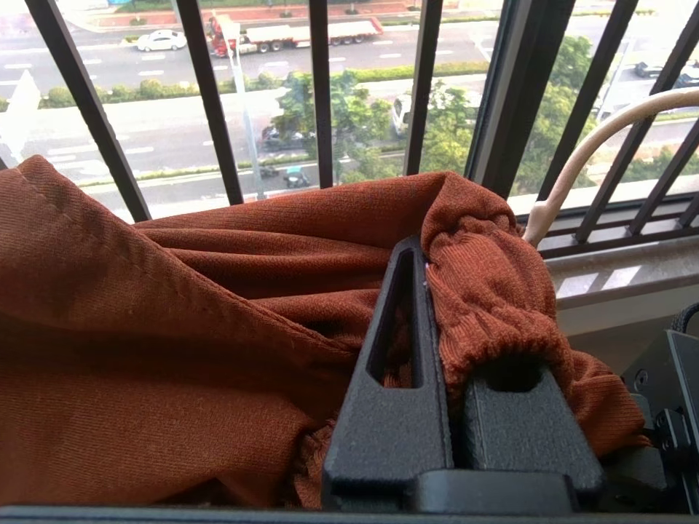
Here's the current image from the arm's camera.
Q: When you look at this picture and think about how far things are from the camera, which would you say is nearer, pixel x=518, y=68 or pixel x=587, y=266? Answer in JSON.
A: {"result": "pixel x=518, y=68"}
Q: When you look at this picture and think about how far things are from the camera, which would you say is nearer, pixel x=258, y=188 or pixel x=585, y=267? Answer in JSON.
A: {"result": "pixel x=258, y=188"}
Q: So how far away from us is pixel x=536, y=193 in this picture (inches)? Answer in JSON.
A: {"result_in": 35.0}
